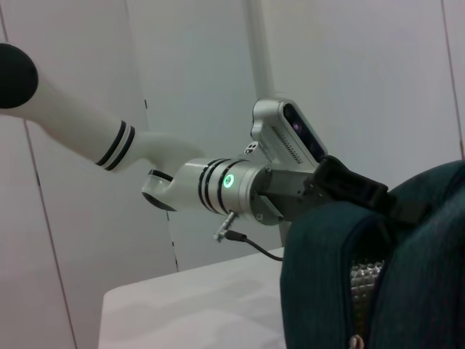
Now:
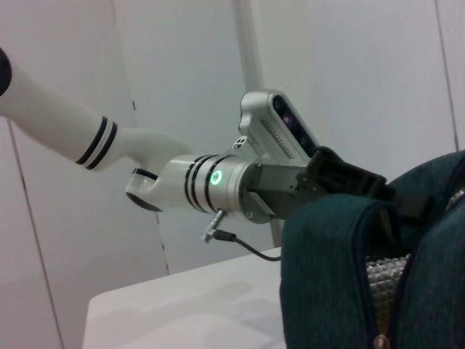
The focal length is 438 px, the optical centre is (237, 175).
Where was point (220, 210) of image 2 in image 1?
[232, 212]
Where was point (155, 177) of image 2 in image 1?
[170, 178]
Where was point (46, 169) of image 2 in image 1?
[60, 166]
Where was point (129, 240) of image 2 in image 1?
[140, 237]
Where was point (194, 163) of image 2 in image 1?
[207, 166]
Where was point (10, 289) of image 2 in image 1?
[24, 283]
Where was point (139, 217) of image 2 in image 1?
[150, 214]
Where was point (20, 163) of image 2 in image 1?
[35, 160]
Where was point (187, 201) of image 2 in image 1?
[201, 202]
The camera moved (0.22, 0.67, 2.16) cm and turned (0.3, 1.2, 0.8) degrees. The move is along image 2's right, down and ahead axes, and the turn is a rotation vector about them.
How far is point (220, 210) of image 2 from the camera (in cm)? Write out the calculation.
Same point in image 1: (232, 212)
Lens distortion: small
Without the rotation = (232, 212) rotated by (-0.3, -1.2, -0.8) degrees = (223, 214)
Parallax in y = 214 - 210 = 4 px, too small to triangulate
Estimated depth ≈ 43.9 cm
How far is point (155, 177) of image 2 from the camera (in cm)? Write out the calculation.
Same point in image 1: (170, 178)
Lens distortion: small
Without the rotation = (170, 178) rotated by (-0.3, -1.2, -0.8) degrees = (161, 181)
Parallax in x = 161 - 155 = 6 px, too small to triangulate
Estimated depth ≈ 51.1 cm
